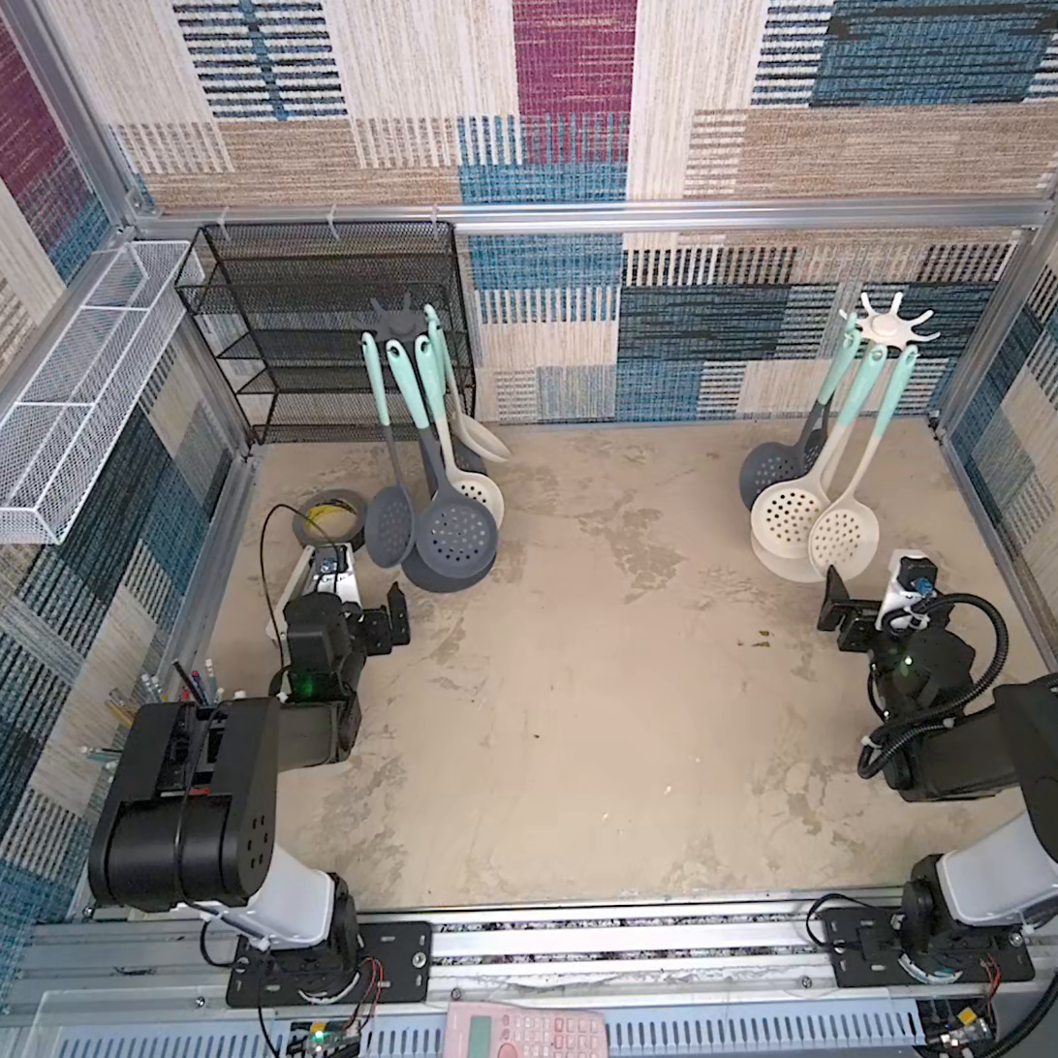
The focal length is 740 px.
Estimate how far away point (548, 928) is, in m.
0.78
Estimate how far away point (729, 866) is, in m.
0.81
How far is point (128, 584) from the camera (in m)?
0.95
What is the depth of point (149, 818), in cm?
46.0
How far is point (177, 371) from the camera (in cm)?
108.5
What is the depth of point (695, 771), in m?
0.88
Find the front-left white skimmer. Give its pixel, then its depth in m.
(476, 494), 0.955 m
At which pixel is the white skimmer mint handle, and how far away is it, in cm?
(482, 440), 106.5 cm
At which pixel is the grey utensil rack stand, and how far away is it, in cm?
(401, 325), 76.2 cm
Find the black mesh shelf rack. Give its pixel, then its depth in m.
(286, 304), 1.082 m
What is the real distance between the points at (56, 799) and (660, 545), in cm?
79.6
